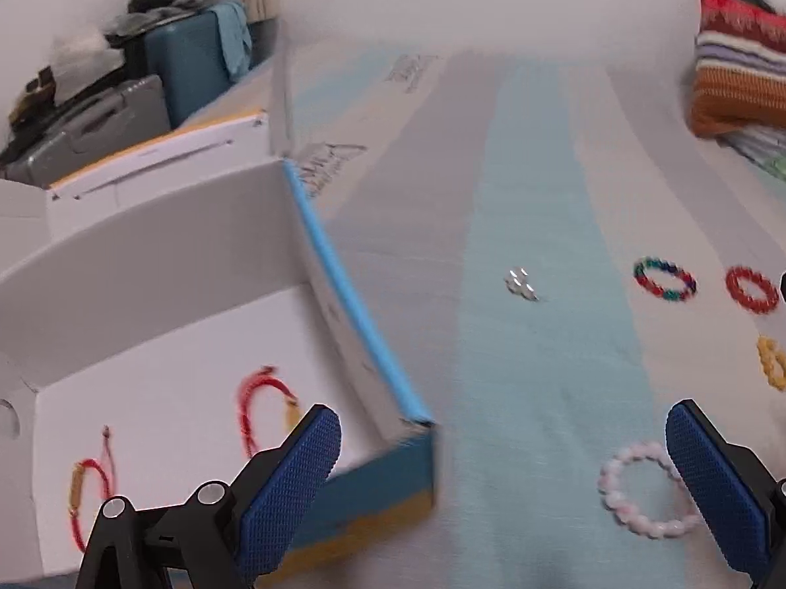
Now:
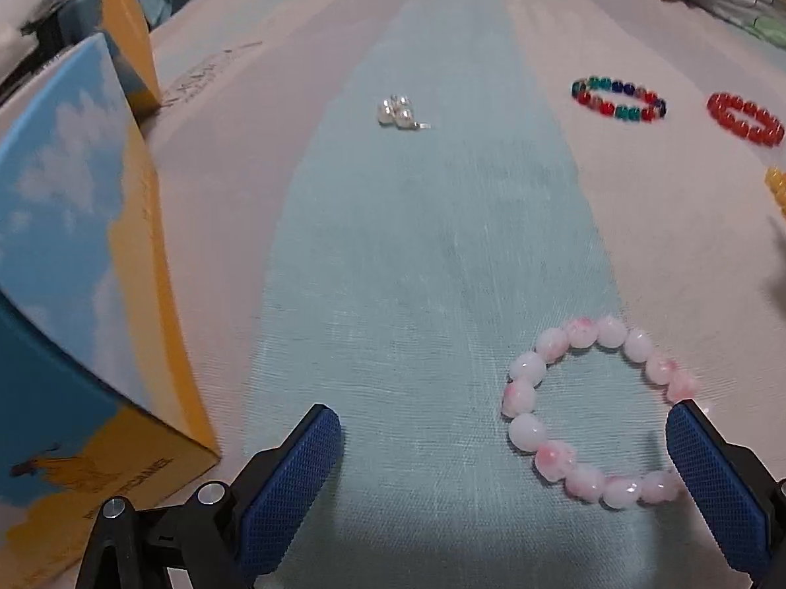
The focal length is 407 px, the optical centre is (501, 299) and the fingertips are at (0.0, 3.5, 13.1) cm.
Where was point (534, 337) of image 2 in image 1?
[615, 451]
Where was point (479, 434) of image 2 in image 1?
[589, 500]
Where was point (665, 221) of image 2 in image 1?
[688, 381]
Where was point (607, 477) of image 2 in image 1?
[652, 520]
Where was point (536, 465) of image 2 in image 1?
[618, 515]
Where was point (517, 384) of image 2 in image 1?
[607, 475]
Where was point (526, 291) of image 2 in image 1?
[612, 425]
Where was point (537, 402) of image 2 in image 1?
[618, 485]
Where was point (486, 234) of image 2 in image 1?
[588, 388]
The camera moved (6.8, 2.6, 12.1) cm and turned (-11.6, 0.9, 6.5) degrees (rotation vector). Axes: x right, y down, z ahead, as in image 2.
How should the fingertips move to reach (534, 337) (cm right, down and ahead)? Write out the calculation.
In image 1: (615, 451)
Lens distortion: too large to triangulate
Depth by eye ≈ 14.3 cm
Right of the camera = (x - centre x) × depth / focal length = (534 - 501) × 14.3 / 407 = 1.2 cm
Down from the camera = (y - centre y) × depth / focal length = (337 - 299) × 14.3 / 407 = 1.3 cm
From the fingertips = (right, down, depth) - fingertips = (1.2, 1.3, 14.3) - (0.0, 3.5, 13.1) = (1.2, -2.2, 1.2) cm
If I closed now, would that point be between the fingertips? no
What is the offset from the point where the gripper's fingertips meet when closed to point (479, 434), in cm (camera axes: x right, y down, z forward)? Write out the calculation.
In image 1: (589, 500)
Lens distortion: too large to triangulate
Depth by eye ≈ 12.3 cm
Right of the camera ≈ -0.7 cm
Down from the camera ≈ 4.3 cm
From the fingertips = (right, down, depth) - fingertips = (-0.7, 4.3, 12.3) - (0.0, 3.5, 13.1) = (-0.7, 0.8, -0.8) cm
If I closed now, would that point be between the fingertips? yes
